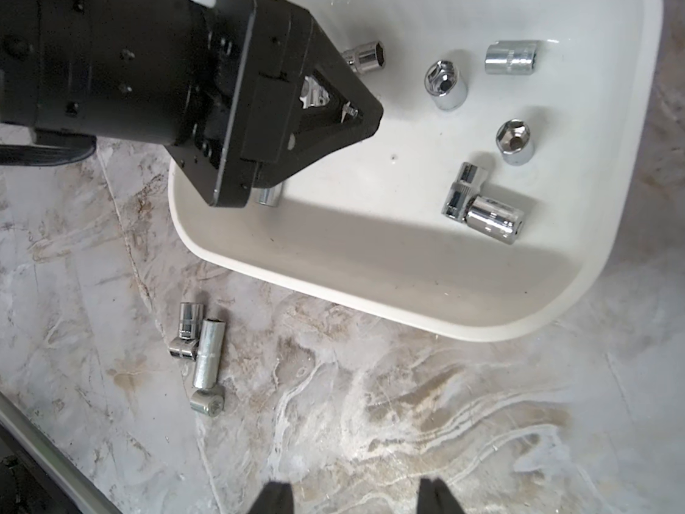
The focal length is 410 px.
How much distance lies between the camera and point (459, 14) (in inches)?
9.14

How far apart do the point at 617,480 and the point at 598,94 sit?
0.576ft

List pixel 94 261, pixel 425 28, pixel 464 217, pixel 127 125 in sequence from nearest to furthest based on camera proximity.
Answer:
1. pixel 127 125
2. pixel 464 217
3. pixel 425 28
4. pixel 94 261

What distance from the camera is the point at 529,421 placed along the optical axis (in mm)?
208

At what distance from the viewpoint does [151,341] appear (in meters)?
0.365

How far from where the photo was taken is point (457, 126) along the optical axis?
0.793 feet

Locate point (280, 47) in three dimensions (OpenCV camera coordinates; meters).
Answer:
(-0.019, -0.061, 0.132)

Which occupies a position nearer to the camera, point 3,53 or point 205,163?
point 3,53

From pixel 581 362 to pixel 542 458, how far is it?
1.97 inches

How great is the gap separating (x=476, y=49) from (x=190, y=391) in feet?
1.013

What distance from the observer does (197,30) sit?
0.130 meters

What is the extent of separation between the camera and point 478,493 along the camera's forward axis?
0.712 feet

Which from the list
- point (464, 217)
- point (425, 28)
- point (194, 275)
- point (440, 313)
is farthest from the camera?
point (194, 275)

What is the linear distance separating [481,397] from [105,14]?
0.221 metres

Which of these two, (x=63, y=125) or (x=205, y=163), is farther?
(x=205, y=163)

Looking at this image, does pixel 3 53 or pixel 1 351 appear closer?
pixel 3 53

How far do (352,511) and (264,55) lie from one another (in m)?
0.243

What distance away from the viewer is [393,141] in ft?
0.858

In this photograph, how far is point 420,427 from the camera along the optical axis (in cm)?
23.7

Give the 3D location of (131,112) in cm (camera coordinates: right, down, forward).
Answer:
(-6.4, -4.1, 12.9)

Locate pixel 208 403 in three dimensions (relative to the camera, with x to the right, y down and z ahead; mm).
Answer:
(-99, 102, 306)

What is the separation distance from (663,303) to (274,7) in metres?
0.202

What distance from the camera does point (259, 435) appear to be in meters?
0.296
